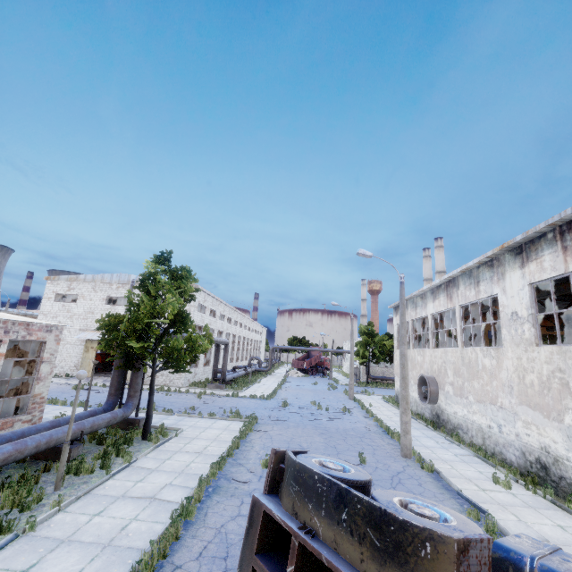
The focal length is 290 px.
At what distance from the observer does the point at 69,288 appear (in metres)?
34.3

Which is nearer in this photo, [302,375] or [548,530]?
[548,530]

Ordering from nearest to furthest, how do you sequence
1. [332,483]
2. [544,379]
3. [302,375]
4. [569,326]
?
[332,483] < [544,379] < [569,326] < [302,375]

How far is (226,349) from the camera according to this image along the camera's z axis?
104ft

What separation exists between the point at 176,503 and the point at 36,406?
9098 mm

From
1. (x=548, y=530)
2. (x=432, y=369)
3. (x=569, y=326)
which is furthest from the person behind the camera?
(x=569, y=326)

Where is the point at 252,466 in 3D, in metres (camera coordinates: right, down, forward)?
(-1.29, 6.98, 11.03)

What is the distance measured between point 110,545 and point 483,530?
31.8 ft

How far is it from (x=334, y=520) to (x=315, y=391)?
32188 mm

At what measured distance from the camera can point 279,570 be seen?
394 centimetres

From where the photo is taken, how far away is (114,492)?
8680 millimetres

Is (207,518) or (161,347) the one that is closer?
(207,518)

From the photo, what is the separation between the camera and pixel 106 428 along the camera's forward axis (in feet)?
45.1

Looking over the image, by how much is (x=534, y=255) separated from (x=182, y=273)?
53.6ft

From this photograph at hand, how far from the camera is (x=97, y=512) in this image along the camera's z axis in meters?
7.65

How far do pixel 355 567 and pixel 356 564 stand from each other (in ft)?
0.10

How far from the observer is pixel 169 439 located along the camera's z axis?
13.7 m

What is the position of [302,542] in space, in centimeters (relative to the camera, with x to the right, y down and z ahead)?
(21, 325, 363)

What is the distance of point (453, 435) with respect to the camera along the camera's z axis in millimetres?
17547

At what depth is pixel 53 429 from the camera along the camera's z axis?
33.3ft

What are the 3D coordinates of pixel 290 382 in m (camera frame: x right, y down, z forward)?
(0.72, 14.27, 42.09)

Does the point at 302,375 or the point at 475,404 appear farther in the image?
the point at 302,375

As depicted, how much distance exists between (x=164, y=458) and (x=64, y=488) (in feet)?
11.1
